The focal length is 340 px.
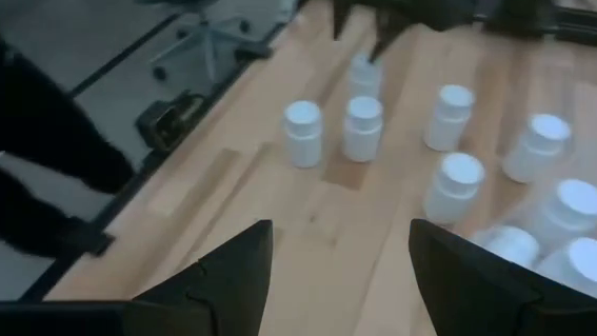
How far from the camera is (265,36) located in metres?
0.58

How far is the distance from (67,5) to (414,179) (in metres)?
3.19

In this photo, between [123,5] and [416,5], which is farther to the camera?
[123,5]

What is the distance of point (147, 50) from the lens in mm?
2189

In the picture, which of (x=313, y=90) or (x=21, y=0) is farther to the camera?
(x=21, y=0)

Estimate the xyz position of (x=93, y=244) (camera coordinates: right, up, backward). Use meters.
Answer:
(-0.206, -0.077, -0.346)

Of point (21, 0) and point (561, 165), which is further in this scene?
point (21, 0)

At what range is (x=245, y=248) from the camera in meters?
0.08

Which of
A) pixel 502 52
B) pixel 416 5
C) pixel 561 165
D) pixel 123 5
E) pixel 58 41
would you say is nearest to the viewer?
pixel 416 5

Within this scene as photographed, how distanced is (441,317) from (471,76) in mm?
492

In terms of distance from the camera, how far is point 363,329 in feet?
0.94

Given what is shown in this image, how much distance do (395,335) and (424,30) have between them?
0.50 m

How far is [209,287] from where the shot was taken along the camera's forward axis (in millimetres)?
64

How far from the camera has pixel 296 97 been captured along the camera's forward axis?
0.48 meters

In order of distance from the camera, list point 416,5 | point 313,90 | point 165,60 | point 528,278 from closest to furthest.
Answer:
point 528,278, point 416,5, point 313,90, point 165,60

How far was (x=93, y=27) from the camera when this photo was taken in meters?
2.41

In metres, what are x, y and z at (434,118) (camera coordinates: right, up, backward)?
(0.154, 0.056, -0.382)

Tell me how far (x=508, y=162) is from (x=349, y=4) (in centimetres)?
25.4

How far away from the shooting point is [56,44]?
2.29m

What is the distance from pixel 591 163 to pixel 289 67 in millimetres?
410

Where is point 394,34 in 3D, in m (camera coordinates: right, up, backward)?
(0.103, 0.143, -0.365)

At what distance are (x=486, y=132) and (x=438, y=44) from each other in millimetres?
200

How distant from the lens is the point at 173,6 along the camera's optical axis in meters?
1.60
